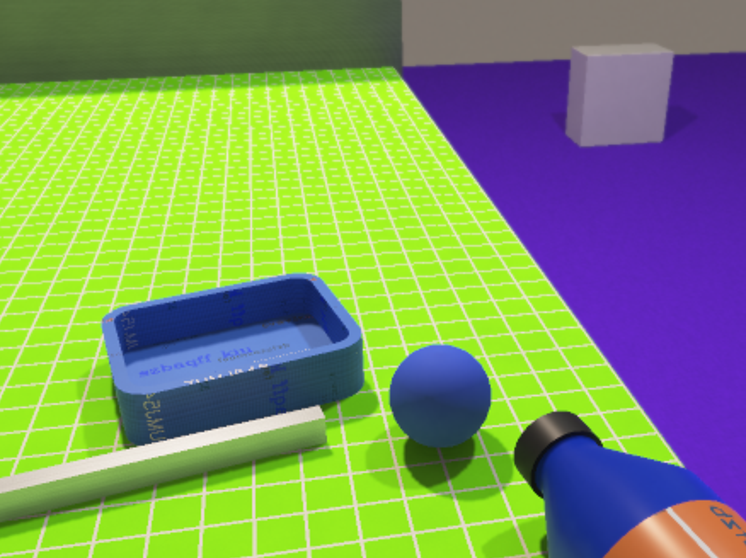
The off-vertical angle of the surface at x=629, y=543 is 54°.
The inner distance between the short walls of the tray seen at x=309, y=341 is 97 millimetres.
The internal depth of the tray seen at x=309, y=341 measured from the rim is 21 millimetres.
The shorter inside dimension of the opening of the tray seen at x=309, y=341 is 73 millimetres.
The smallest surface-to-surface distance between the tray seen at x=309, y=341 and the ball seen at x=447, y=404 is 30 millimetres.
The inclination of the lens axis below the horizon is 26°.
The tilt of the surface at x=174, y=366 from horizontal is 0°.
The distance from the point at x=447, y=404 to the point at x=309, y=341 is 116 millimetres.
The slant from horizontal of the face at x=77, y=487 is 90°.
